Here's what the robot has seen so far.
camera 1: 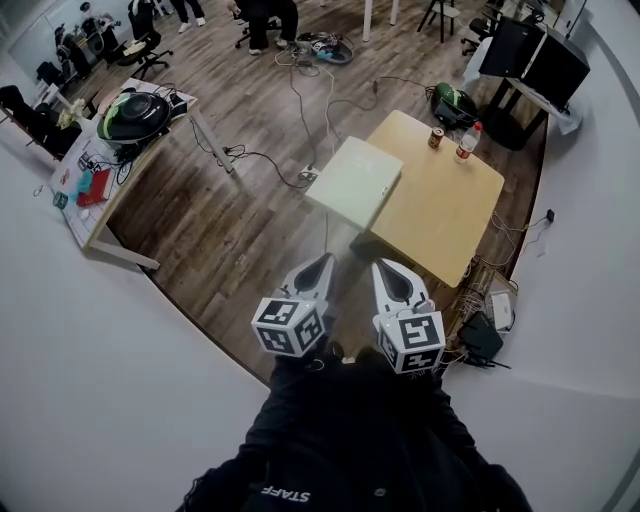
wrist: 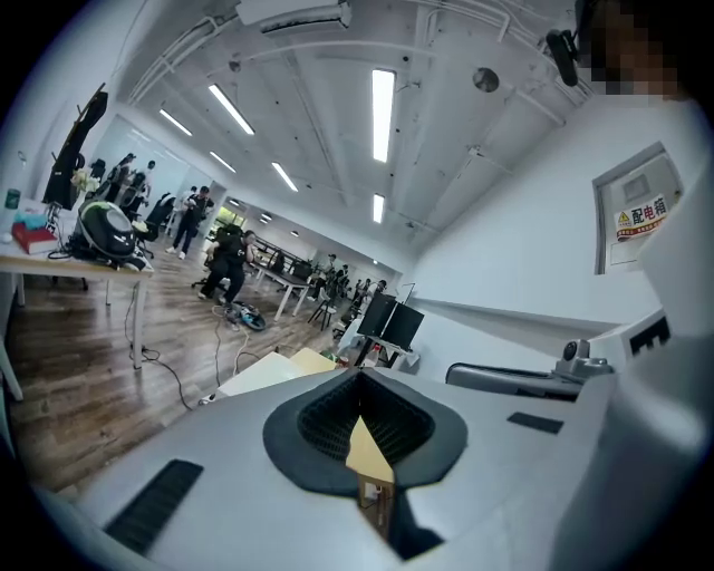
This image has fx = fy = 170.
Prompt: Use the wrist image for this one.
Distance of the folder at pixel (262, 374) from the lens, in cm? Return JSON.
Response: {"estimate_cm": 49}

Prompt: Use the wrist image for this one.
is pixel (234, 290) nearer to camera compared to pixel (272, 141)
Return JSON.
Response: {"estimate": true}

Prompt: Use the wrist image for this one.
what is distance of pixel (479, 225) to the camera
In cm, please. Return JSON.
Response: {"estimate_cm": 177}

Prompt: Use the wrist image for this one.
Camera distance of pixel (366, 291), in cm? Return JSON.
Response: {"estimate_cm": 448}

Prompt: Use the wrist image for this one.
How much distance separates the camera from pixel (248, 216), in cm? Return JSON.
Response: {"estimate_cm": 527}

